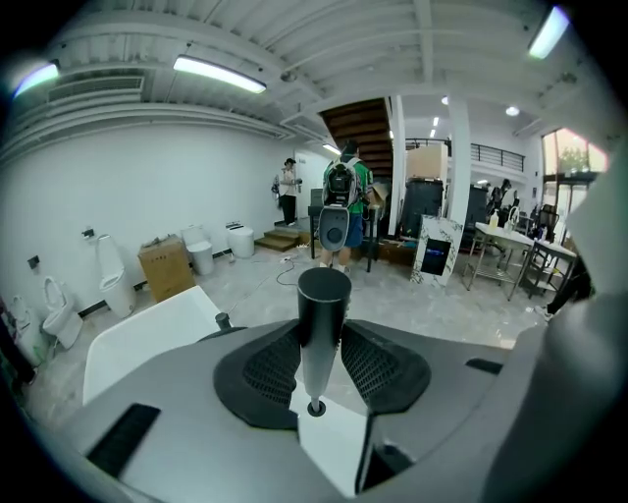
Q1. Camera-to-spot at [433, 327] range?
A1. roughly 104 cm

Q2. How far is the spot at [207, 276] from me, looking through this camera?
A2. roughly 192 cm

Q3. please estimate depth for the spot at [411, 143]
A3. roughly 519 cm

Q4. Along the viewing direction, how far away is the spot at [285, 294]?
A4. roughly 160 cm

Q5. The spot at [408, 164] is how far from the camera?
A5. roughly 323 cm

